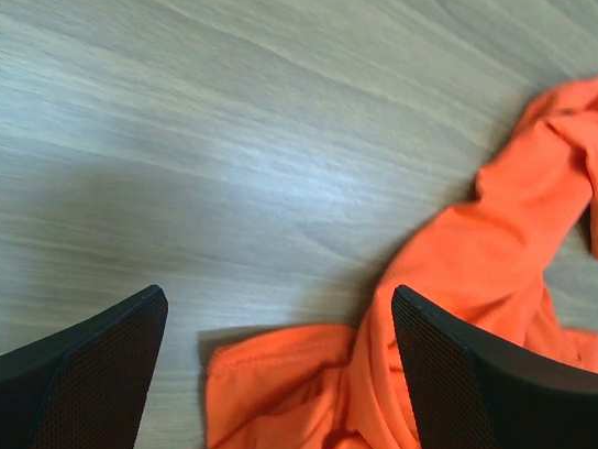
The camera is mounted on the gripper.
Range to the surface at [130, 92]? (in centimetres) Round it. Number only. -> 18
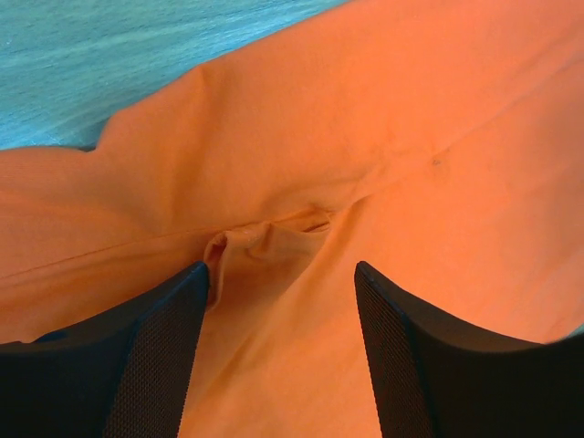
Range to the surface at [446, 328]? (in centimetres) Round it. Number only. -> 8
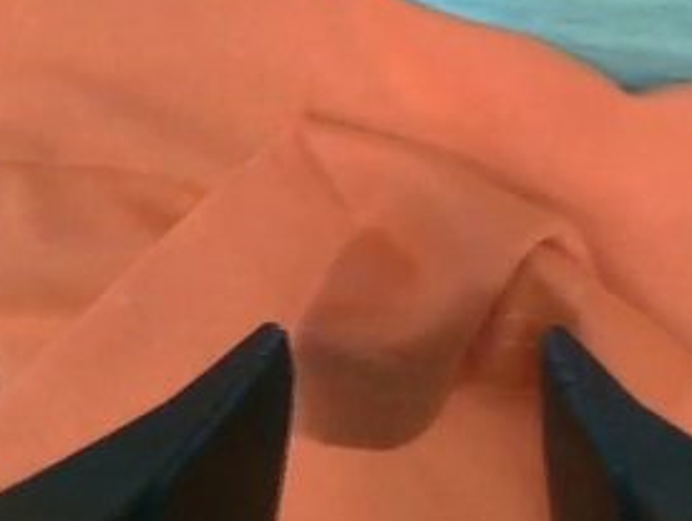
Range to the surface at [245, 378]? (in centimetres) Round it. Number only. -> 12
